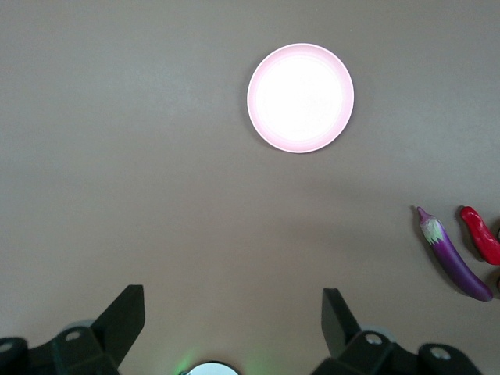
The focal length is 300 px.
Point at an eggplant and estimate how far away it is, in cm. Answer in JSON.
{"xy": [451, 263], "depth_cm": 60.3}
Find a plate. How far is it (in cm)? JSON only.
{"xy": [301, 90], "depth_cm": 58.0}
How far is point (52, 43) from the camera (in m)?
0.594
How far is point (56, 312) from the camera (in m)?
0.704
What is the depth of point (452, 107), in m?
0.578
